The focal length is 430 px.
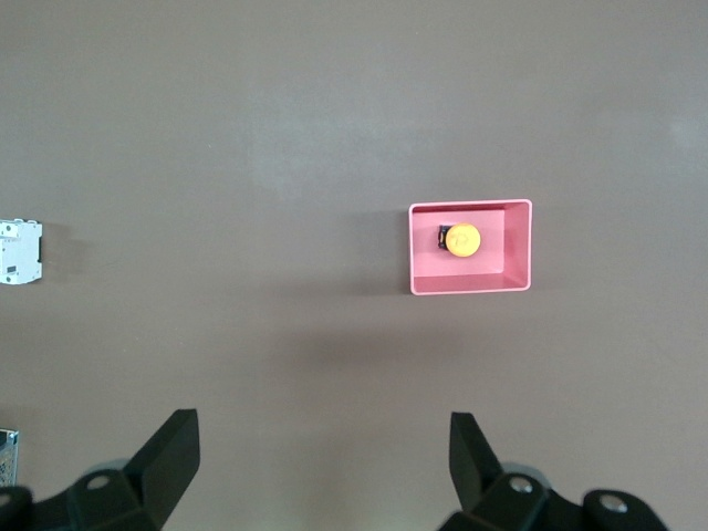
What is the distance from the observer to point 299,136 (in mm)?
550

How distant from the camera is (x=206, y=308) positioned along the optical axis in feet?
1.908

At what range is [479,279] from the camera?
55.6 centimetres

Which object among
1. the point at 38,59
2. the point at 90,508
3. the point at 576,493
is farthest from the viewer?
the point at 576,493

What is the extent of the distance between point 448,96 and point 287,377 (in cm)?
43.3

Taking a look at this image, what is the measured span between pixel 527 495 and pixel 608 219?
568 millimetres

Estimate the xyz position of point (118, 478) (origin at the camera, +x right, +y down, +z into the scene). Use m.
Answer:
(-0.061, 0.054, 0.109)

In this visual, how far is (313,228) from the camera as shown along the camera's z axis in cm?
56.7

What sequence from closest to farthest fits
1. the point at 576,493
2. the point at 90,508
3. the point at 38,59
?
the point at 90,508 → the point at 38,59 → the point at 576,493

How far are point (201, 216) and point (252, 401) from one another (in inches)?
10.44

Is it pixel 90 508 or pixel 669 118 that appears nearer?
pixel 90 508

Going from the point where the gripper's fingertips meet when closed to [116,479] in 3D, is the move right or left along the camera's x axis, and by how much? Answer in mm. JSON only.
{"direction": "left", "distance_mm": 50}

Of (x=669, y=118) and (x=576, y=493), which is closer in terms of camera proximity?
(x=669, y=118)

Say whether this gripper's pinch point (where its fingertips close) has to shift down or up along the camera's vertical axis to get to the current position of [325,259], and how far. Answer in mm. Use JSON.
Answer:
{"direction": "up", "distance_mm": 70}

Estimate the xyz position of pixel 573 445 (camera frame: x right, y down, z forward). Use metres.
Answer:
(0.315, 0.259, 0.617)

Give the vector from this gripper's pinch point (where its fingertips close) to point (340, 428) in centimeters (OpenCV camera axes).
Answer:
(-1.3, 17.1, 44.6)

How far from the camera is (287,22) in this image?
20.81 inches

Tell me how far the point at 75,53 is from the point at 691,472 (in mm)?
1024

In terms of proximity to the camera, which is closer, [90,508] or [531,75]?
[90,508]

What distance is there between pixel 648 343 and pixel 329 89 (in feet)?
1.834

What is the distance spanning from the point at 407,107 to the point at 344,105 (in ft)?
0.264

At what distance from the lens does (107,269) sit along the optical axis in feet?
1.877

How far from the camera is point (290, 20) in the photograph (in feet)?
1.733

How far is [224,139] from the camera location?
0.549 m

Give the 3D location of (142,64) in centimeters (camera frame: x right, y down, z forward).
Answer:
(-27.0, -25.5, 53.4)

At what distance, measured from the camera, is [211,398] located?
601 millimetres

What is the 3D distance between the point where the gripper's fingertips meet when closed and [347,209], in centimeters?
42.3
